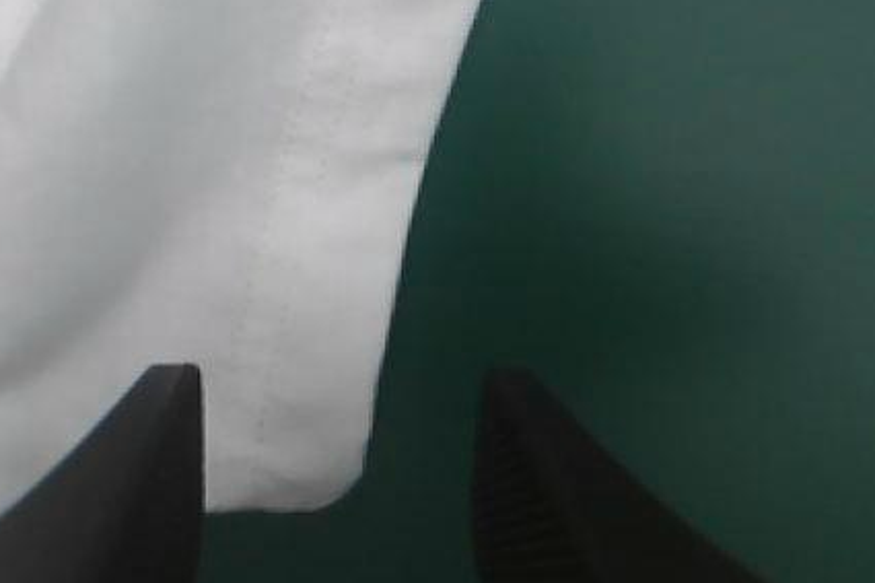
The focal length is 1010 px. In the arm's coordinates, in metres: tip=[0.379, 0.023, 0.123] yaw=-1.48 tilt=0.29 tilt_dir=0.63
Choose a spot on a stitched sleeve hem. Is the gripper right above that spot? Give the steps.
Stitched sleeve hem: at (330, 95)
Going straight down, the gripper lands at: (371, 349)
Offset right in the image ≈ -0.007 m
Offset up in the image ≈ 0.040 m
Image right, in the arm's axes = (cos(yaw), sin(yaw)) = (cos(-1.48), sin(-1.48)) = (0.091, -0.996)
Image up, in the arm's axes = (-sin(yaw), cos(yaw)) = (0.996, 0.091)
Move = offset right * image right + offset up * image up = -0.007 * (0.091, -0.996) + 0.040 * (0.996, 0.091) = (0.039, 0.011) m
New position = tip + move = (0.379, 0.023) + (0.039, 0.011) = (0.418, 0.034) m
Distance to move = sqrt(0.039^2 + 0.011^2) = 0.041 m
Lined up (within 0.02 m)? 0.041 >= 0.02, so no
